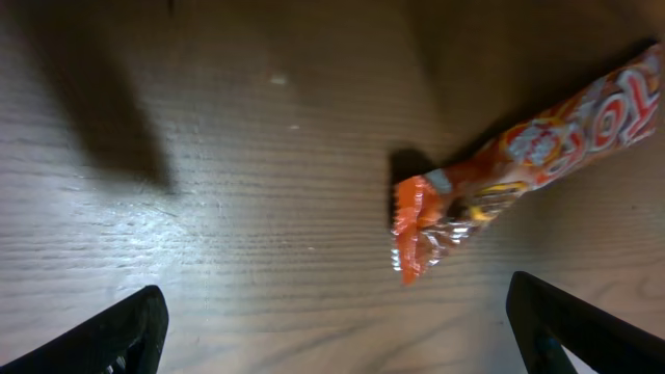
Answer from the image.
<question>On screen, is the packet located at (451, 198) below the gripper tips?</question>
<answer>no</answer>
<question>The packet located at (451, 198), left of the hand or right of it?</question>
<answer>right</answer>
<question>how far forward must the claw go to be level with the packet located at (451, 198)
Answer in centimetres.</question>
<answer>6.0</answer>
